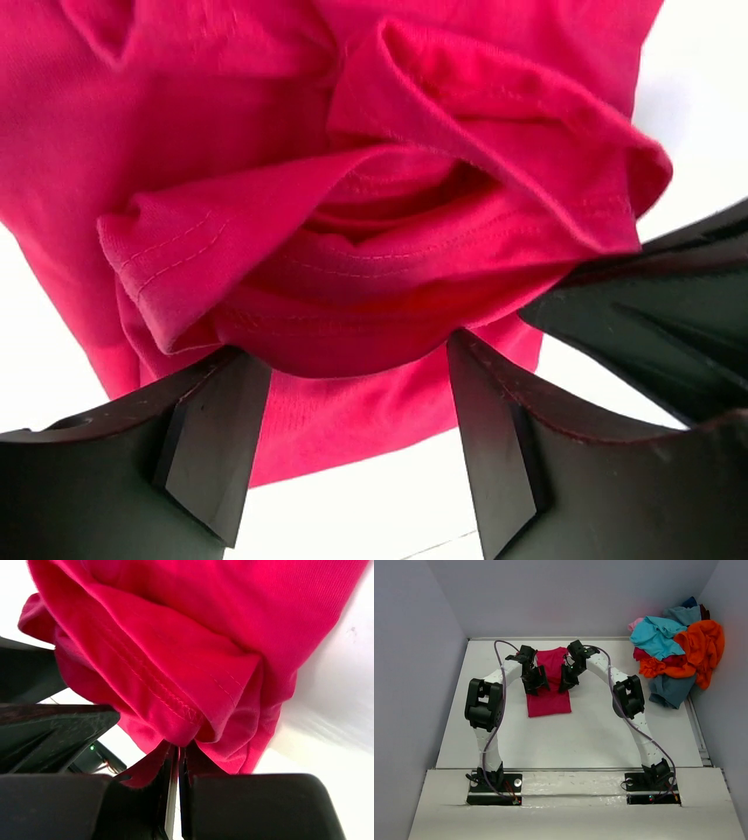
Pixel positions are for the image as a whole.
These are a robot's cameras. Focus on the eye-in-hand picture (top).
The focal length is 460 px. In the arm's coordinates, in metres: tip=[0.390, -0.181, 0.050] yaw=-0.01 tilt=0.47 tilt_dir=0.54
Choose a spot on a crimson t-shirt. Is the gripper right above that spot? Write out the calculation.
Crimson t-shirt: pixel (386, 269)
Going straight down, the gripper lands at: (358, 336)
Offset right in the image ≈ 0.007 m
Offset up in the image ≈ 0.028 m
Image right, in the arm's axes = (cos(yaw), sin(yaw)) = (cos(-0.01), sin(-0.01)) = (1.000, -0.010)
Image up, in the arm's axes = (-sin(yaw), cos(yaw)) = (0.010, 1.000)
Move = offset right × image right + offset up × image up = 0.007 × (1.000, -0.010) + 0.028 × (0.010, 1.000) = (0.007, 0.028) m
New position = tip + move = (0.390, -0.181) + (0.007, 0.028) = (0.397, -0.153) m
Distance to move = √(0.007² + 0.028²) = 0.029 m
Lined up (within 0.02 m)? 0.029 ≥ 0.02, so no
